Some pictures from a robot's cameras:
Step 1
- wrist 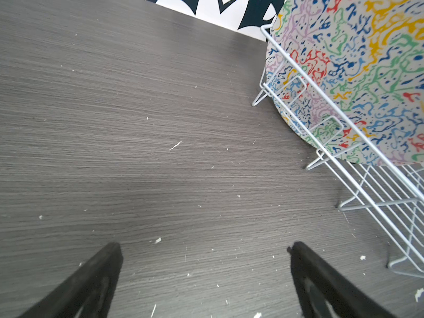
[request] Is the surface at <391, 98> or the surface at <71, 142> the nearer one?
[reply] The surface at <71, 142> is nearer.
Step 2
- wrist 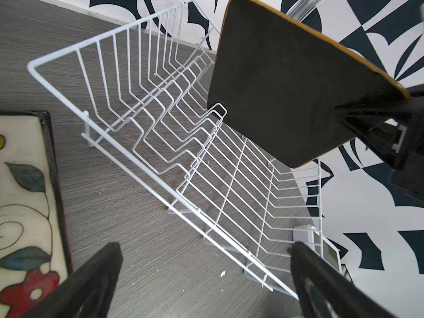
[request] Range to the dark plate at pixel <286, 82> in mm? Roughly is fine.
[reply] 234 mm or so.
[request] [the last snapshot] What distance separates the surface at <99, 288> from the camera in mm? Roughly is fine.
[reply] About 79 mm.
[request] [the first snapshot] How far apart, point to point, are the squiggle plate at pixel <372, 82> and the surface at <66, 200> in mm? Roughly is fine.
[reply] Looks like 393 mm.
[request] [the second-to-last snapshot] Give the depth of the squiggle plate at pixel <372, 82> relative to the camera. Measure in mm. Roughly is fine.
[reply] About 243 mm.
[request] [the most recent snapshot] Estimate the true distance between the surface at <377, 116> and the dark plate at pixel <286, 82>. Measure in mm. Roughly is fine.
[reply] Approximately 100 mm.
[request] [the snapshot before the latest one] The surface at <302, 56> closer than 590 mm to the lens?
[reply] Yes.
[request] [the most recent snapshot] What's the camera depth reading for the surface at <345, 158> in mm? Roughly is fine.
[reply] The depth is 541 mm.
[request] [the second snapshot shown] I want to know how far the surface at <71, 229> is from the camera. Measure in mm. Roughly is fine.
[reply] 211 mm.
